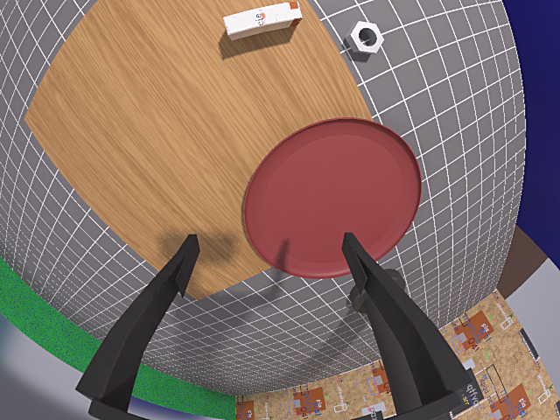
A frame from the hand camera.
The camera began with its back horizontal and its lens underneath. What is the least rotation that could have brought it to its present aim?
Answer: 33 deg
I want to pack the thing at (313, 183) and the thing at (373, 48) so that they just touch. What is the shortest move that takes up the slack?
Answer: 6 cm
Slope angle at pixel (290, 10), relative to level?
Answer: 0 deg
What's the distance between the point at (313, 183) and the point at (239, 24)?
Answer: 15 cm
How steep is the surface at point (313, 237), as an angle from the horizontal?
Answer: 0 deg
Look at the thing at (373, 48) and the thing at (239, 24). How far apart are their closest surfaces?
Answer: 4 cm
